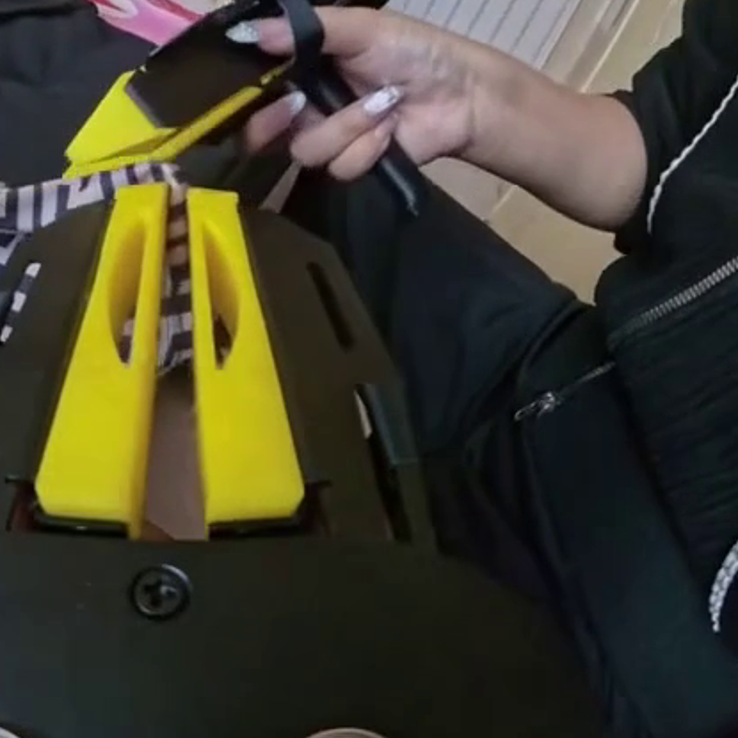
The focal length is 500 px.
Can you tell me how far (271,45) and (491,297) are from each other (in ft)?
1.124

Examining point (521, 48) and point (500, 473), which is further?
point (521, 48)

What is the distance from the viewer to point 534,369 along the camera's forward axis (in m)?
0.355

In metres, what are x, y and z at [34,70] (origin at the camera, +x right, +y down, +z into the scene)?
(-0.289, -0.258, 0.318)

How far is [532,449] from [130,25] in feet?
2.114

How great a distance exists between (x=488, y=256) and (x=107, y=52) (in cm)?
45.6

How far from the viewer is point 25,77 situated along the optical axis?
0.306 metres

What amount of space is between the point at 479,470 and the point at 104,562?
306 mm

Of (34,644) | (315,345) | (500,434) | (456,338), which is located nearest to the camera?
(34,644)

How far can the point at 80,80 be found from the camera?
34.3 centimetres

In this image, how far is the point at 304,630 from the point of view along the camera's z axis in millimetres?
56

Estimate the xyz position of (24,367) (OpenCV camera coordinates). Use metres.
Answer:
(-0.053, 0.003, 0.067)

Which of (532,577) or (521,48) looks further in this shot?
(521,48)

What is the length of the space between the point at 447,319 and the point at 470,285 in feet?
0.136

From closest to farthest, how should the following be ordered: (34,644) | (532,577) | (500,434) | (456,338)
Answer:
1. (34,644)
2. (532,577)
3. (500,434)
4. (456,338)

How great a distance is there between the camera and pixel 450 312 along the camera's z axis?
0.475m

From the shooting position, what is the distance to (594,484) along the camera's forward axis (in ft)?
0.872

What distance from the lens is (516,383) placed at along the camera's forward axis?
361 mm

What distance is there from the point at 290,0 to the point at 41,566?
0.625 feet

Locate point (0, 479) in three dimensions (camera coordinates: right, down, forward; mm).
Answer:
(-47, 19, 57)

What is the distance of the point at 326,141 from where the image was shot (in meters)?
0.198

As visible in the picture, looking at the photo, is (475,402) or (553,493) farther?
(475,402)

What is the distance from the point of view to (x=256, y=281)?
94 millimetres
